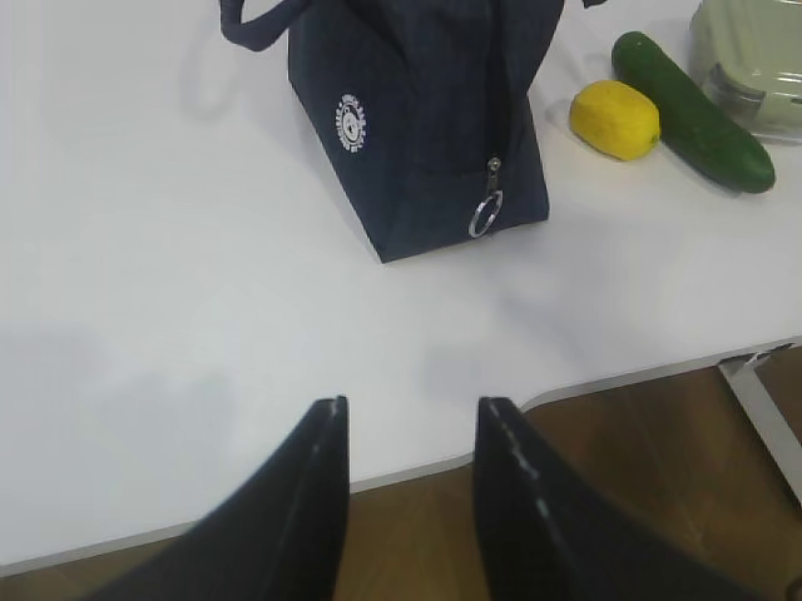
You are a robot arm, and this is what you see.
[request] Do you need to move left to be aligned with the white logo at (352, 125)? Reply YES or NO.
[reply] YES
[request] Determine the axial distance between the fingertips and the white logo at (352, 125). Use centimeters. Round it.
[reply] About 27 centimeters, forward only.
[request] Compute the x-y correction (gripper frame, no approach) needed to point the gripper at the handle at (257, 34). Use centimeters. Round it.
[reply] To line the gripper up with the handle at (257, 34) in its own frame, it should move 8 centimeters left and 8 centimeters up.
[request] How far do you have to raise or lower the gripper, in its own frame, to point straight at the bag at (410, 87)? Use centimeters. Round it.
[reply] The TCP, moving up or down in the gripper frame to center on the bag at (410, 87), needs to go 5 centimeters up.
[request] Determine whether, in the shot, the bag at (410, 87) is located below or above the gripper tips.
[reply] The bag at (410, 87) appears above the gripper tips in the shot.
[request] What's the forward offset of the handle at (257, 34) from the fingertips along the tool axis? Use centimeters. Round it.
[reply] It's 26 centimeters.
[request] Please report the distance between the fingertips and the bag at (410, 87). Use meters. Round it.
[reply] approx 0.23 meters
